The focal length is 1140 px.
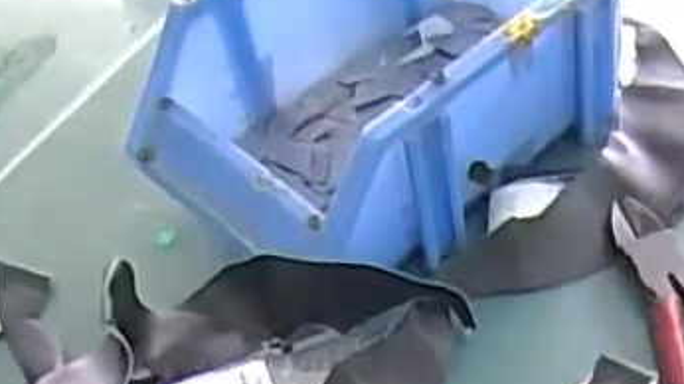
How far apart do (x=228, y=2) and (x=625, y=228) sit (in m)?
0.17

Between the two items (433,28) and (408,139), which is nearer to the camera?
(408,139)

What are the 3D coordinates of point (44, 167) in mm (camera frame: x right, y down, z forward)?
(-126, -11, 498)

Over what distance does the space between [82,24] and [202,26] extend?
152 millimetres

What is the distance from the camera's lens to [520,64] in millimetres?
410

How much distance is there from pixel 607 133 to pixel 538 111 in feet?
0.10

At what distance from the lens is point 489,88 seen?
39.8 centimetres

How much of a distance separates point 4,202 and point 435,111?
0.678 ft

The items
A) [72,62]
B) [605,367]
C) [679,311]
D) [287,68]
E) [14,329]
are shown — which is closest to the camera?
[605,367]

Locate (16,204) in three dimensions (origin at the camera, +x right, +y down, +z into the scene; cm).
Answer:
(-13.4, 0.5, 48.6)

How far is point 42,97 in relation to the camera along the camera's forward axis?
0.54 metres

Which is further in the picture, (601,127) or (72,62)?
(72,62)

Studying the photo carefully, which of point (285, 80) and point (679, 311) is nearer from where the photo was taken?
point (679, 311)

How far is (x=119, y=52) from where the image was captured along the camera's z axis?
548 mm

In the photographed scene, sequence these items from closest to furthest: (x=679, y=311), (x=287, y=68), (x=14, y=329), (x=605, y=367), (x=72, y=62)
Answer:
(x=605, y=367) → (x=679, y=311) → (x=14, y=329) → (x=287, y=68) → (x=72, y=62)

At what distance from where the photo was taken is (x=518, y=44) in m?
0.39

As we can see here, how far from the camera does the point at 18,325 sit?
17.32 inches

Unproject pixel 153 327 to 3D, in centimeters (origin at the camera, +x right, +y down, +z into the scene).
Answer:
(-6.7, 4.9, 41.7)

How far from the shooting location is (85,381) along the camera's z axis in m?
0.39

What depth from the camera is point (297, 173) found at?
0.46 metres

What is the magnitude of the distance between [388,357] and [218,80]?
0.461 ft

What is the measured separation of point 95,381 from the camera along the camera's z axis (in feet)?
1.29

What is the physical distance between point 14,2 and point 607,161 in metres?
0.33
